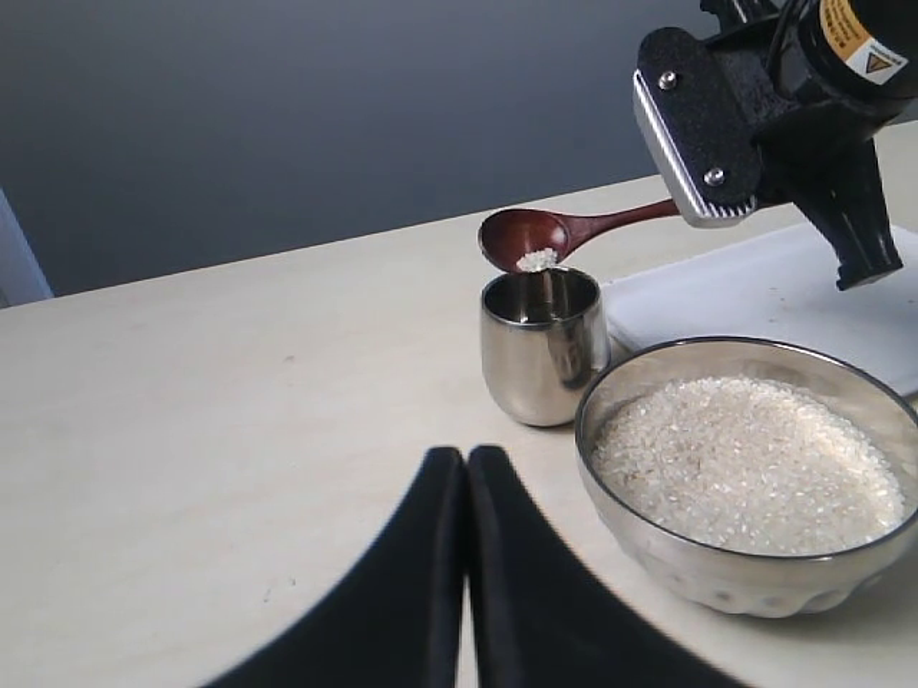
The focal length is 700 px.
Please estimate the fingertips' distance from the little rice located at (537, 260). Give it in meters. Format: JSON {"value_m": 0.329}
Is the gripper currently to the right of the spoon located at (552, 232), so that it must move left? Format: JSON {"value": false}
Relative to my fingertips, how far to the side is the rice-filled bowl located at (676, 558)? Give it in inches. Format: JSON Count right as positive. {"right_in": 3.3}
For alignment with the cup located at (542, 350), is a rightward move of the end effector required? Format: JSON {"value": true}
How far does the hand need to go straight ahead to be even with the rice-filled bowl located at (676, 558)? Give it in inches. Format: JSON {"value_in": 4.9}
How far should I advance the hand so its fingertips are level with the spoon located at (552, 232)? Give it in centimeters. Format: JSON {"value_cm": 33.9}
